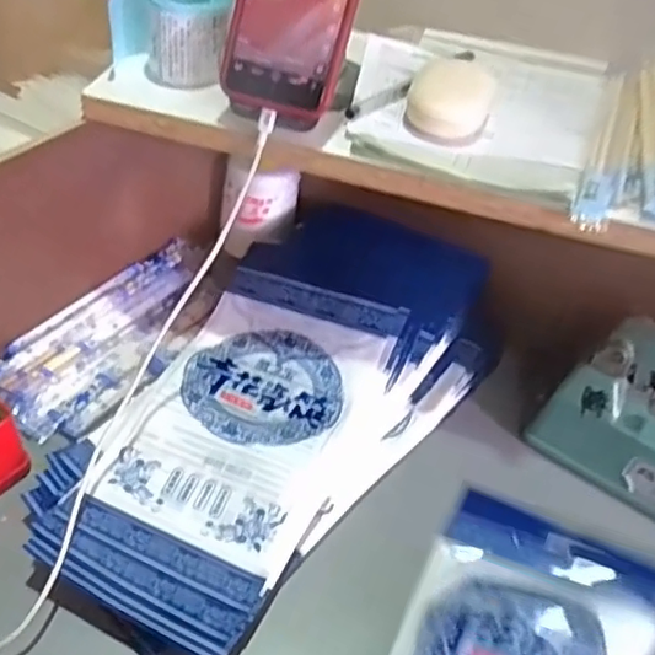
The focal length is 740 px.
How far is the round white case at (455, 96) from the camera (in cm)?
52.6
